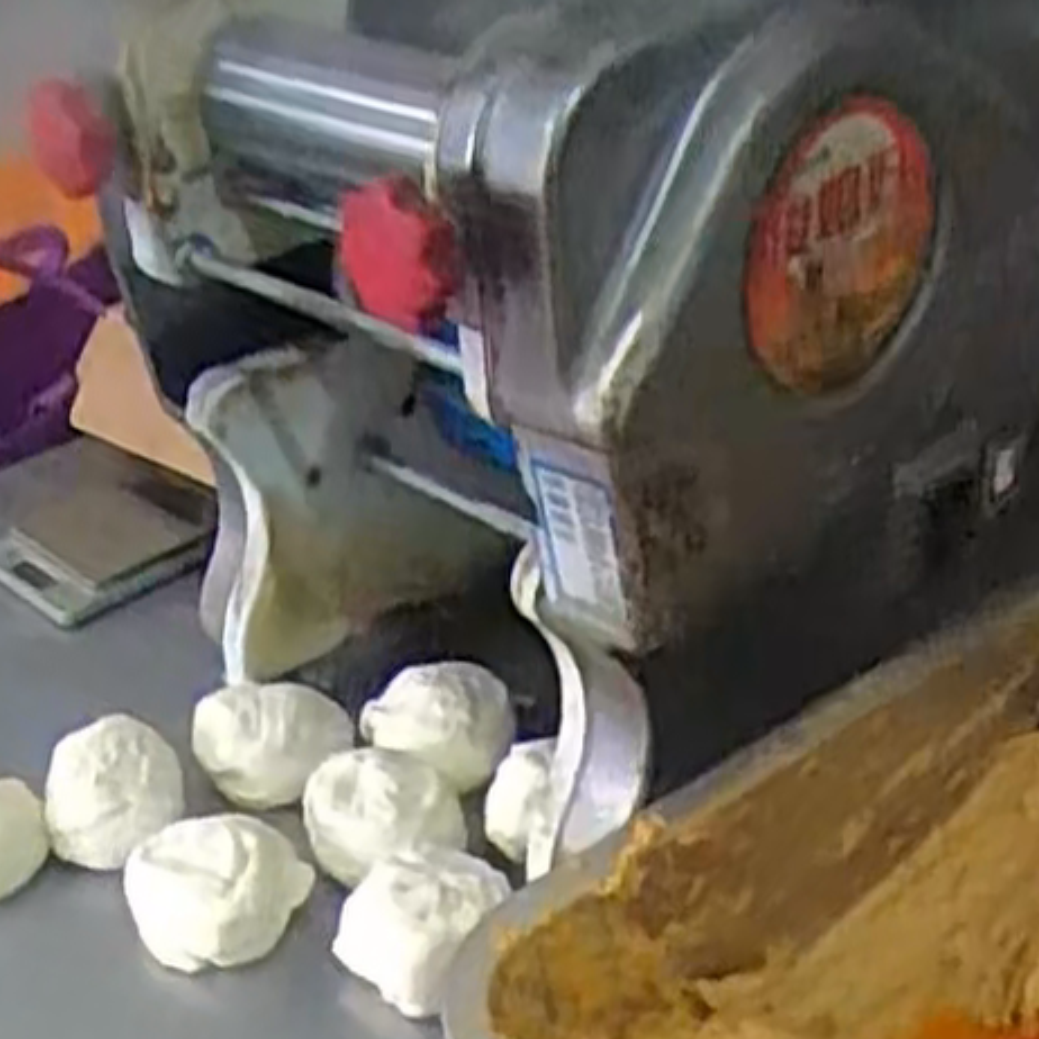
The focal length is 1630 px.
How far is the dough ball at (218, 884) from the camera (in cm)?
68.8
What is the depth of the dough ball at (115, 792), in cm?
74.2
